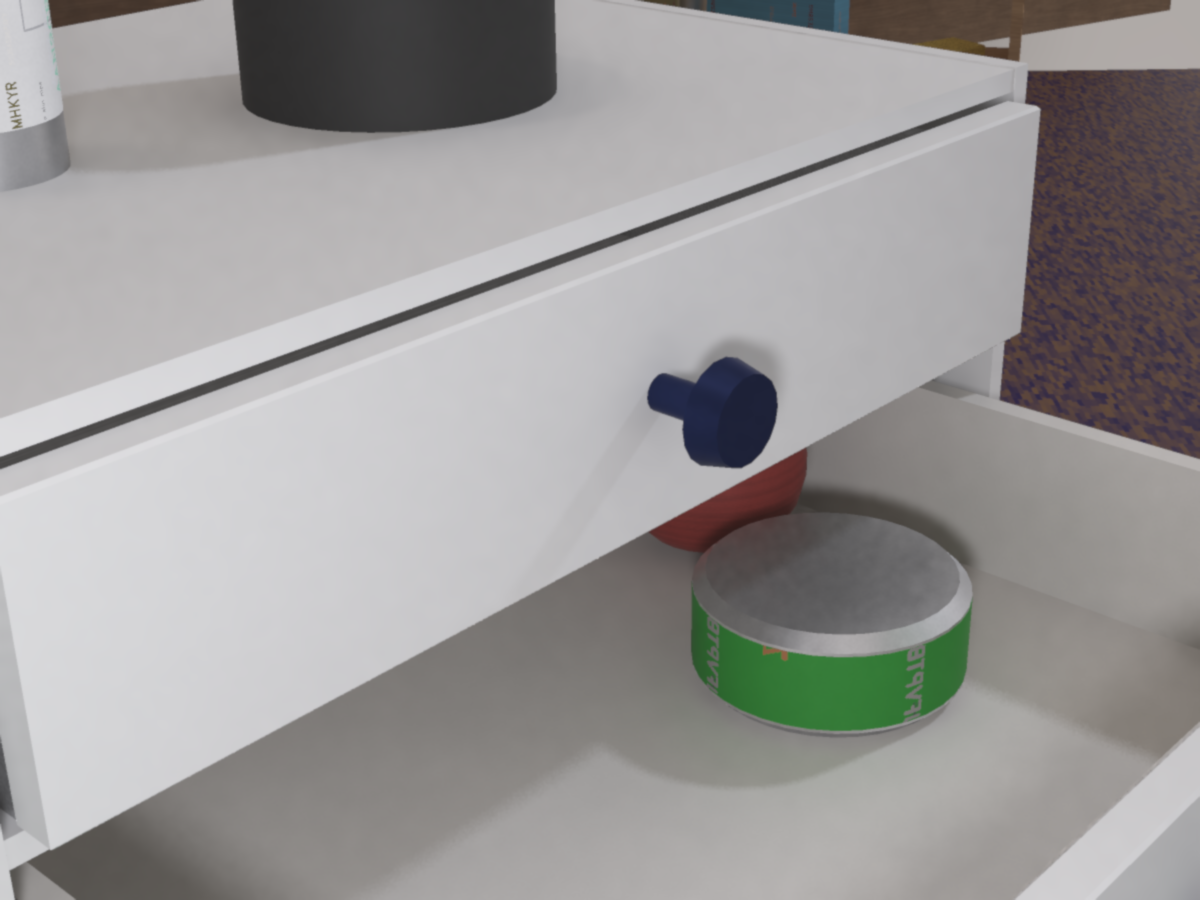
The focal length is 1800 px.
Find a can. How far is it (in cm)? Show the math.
Location: (830, 624)
Edge pixels: (691, 625), (969, 625)
Apparent size = 969 − 691 = 278 px
True size ≈ 8.2 cm
Distance from the camera = focal length × true size / apparent size = 1800 × 8.2 / 278 = 53.1 cm
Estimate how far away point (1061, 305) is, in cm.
347.2
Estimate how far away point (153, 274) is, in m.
0.398
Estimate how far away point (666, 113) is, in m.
0.519
